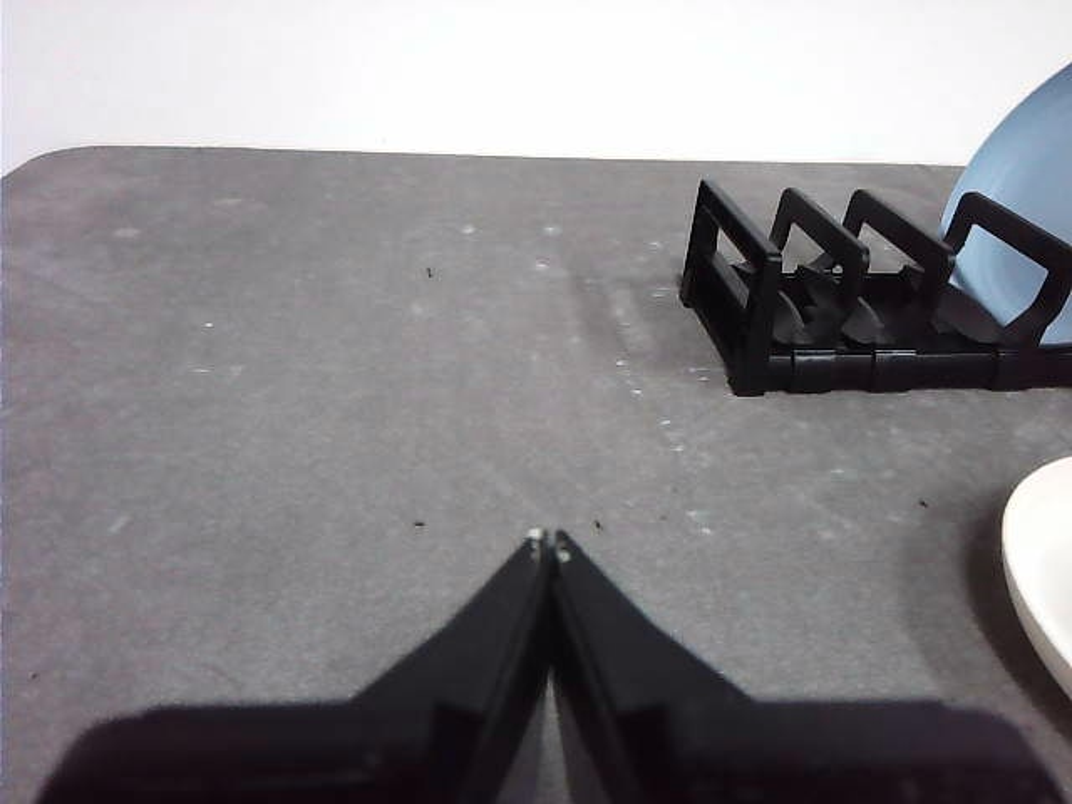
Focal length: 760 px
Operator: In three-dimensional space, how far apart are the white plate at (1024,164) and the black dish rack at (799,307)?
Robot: Approx. 18.9 centimeters.
